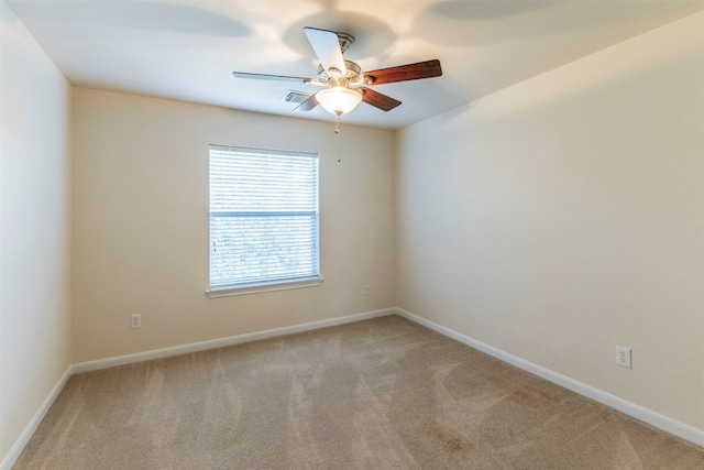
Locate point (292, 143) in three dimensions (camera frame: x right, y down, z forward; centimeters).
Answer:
(-65, -99, 360)

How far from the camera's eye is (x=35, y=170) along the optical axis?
2.05 metres

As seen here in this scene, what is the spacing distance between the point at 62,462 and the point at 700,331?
138 inches

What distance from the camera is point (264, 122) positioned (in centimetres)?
345

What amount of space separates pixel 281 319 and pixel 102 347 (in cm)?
156

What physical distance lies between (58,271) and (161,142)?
131cm

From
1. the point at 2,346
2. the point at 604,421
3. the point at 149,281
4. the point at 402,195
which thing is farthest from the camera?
the point at 402,195

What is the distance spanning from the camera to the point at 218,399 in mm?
2357

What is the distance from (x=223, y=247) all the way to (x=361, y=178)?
176cm

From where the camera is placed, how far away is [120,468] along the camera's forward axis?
1712 millimetres

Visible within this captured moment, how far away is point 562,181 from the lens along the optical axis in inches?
97.2

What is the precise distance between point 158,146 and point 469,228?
298 centimetres

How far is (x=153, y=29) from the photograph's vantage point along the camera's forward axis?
191 centimetres

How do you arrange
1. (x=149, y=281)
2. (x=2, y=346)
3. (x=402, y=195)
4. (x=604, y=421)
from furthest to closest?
(x=402, y=195) > (x=149, y=281) > (x=604, y=421) > (x=2, y=346)

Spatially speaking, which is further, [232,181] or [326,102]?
[232,181]

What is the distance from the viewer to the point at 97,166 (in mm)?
2795

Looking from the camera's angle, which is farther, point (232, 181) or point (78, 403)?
point (232, 181)

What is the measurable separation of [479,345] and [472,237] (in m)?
1.02

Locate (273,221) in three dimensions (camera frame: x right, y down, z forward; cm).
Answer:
(-84, -14, 356)

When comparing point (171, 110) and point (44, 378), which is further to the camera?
point (171, 110)

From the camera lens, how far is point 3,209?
1.67 m

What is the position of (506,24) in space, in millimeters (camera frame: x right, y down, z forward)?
(871, -1184, 1881)

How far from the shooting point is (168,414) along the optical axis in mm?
2174
